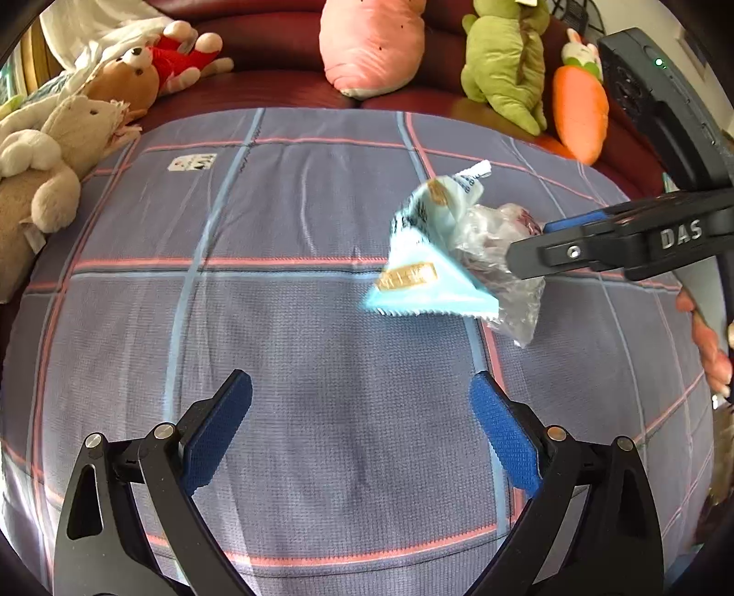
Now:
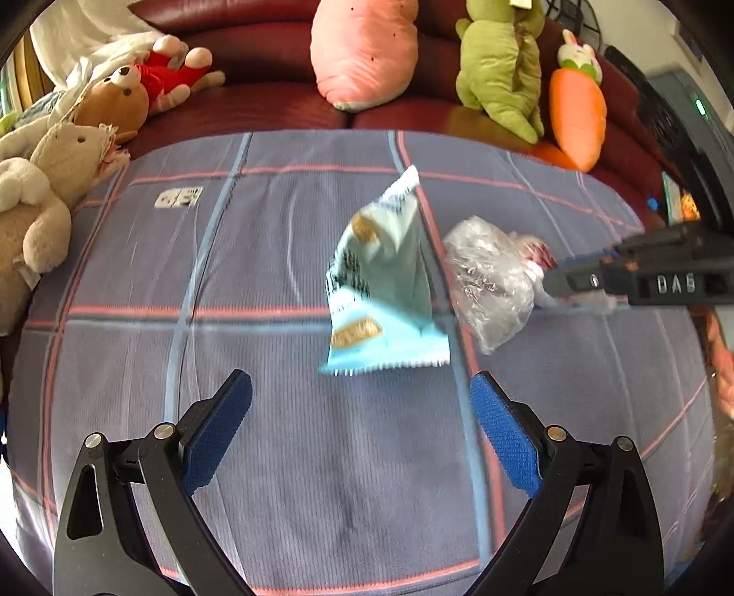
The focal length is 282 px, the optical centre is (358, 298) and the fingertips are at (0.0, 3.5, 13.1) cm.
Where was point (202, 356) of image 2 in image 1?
[213, 301]
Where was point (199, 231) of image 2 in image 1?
[213, 191]
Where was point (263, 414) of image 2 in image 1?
[273, 360]
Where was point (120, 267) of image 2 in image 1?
[131, 224]
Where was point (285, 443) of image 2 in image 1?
[295, 391]
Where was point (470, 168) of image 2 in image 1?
[476, 149]
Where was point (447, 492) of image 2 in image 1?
[464, 446]
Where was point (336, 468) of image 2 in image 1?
[348, 417]
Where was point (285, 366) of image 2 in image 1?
[299, 311]
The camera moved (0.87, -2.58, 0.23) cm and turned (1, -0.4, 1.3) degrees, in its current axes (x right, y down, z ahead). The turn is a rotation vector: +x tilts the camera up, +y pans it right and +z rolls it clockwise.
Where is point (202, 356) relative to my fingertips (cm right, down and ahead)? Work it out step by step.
Same point in image 1: (213, 301)
Lens distortion: too large to triangulate
Depth by eye: about 13.9 cm
Right of the camera: about -8.8 cm
Down from the camera: about 3.3 cm
Offset = (right, down, depth) - fingertips = (-8.8, 3.3, 13.9) - (0.0, 3.5, 13.1) = (-8.8, -0.2, 0.8) cm
If I closed now, would that point be between the fingertips? no
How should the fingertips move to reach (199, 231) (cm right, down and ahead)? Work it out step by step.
Same point in image 1: (213, 191)
Lens distortion: too large to triangulate
Depth by eye: about 18.5 cm
Right of the camera: about -12.1 cm
Down from the camera: about -5.1 cm
Offset = (right, down, depth) - fingertips = (-12.1, -5.1, 18.5) - (0.0, 3.5, 13.1) = (-12.1, -8.6, 5.4) cm
If I closed now, would that point be between the fingertips? no
